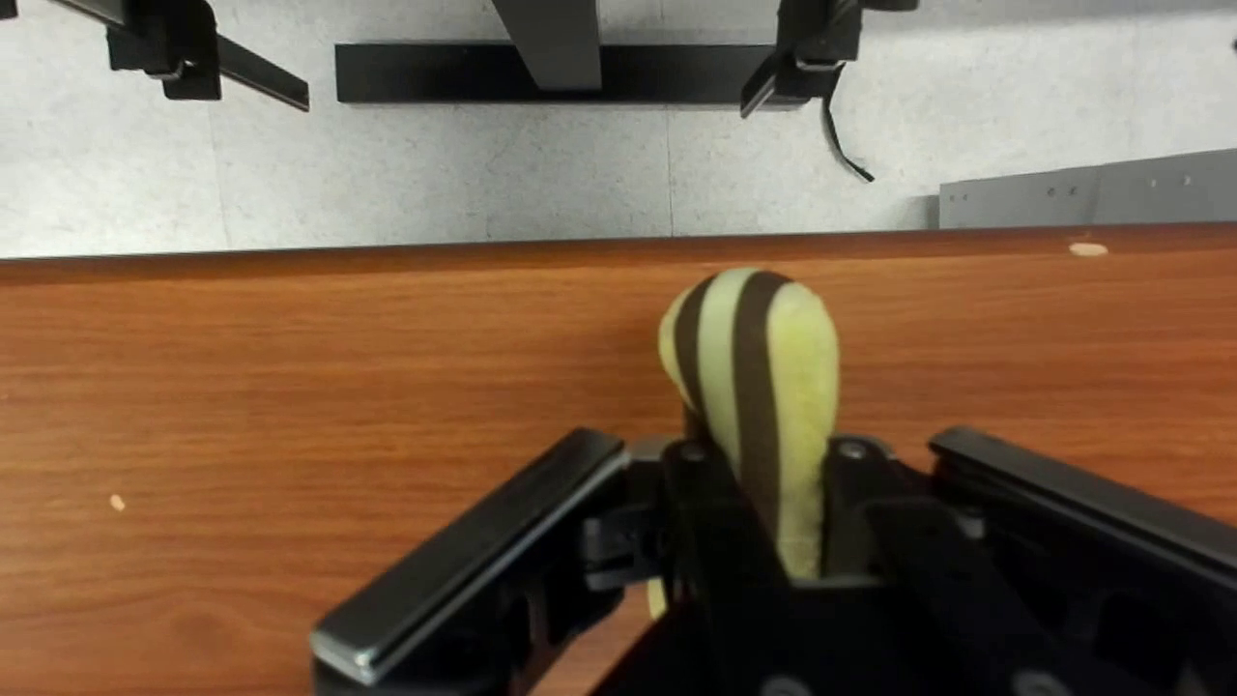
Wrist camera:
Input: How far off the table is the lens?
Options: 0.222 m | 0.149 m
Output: 0.222 m
